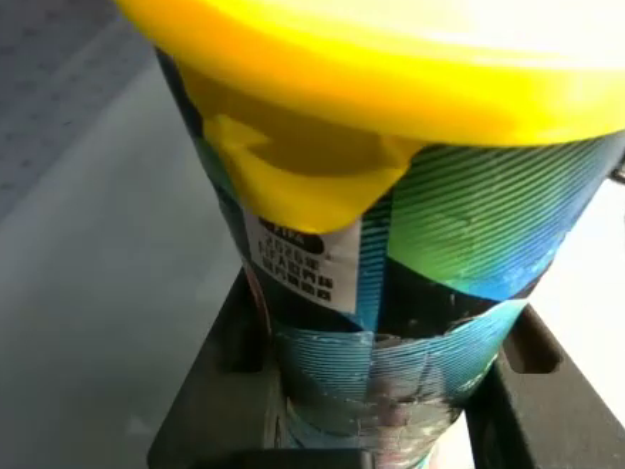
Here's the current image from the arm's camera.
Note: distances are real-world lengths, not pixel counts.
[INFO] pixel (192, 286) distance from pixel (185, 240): 4.3 centimetres.
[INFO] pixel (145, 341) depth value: 28.4 centimetres.
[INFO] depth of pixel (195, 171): 39.3 centimetres.
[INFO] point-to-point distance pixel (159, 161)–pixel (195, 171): 3.2 centimetres.
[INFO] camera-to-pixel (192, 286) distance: 31.2 centimetres.
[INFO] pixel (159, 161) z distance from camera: 39.7 centimetres.
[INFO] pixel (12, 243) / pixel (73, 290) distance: 6.1 centimetres.
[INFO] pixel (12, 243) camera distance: 32.4 centimetres.
